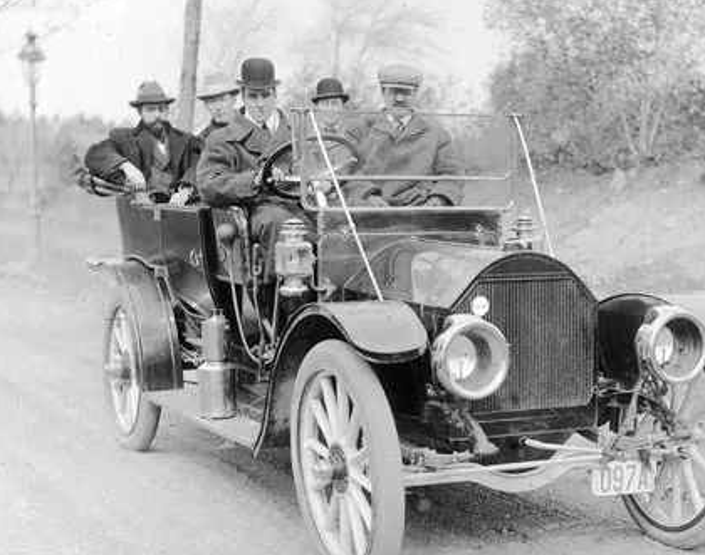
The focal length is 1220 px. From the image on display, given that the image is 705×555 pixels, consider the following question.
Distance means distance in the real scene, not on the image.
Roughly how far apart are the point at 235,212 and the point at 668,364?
87.7 inches

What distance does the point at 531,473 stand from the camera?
14.8ft

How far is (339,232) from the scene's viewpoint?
514 centimetres

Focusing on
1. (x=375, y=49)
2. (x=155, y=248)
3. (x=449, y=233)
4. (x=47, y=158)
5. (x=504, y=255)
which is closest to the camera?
(x=504, y=255)

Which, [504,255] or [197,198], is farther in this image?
[197,198]

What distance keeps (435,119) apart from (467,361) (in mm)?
1547

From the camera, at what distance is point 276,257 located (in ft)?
17.2

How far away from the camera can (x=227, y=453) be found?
6.31 m

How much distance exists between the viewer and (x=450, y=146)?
18.1ft

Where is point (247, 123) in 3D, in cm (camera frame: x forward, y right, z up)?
(612, -52, 77)

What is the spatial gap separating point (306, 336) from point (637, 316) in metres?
1.31

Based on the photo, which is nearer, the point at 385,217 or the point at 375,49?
the point at 385,217

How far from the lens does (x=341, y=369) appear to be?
432 centimetres

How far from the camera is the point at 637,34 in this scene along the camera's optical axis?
12.3 m

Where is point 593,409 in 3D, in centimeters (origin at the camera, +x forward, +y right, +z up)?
(477, 95, -53)

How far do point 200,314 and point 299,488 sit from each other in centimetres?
195

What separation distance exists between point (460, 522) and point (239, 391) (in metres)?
1.51

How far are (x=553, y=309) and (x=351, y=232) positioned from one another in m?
0.99

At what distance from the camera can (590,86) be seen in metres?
13.3

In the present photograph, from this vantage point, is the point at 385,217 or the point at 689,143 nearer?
the point at 385,217

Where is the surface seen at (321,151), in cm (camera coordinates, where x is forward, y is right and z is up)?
(517, -13, 53)

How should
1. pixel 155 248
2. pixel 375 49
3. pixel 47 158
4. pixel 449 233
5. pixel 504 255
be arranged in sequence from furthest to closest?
pixel 47 158 > pixel 375 49 > pixel 155 248 > pixel 449 233 > pixel 504 255

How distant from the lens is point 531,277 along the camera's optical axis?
4.55m
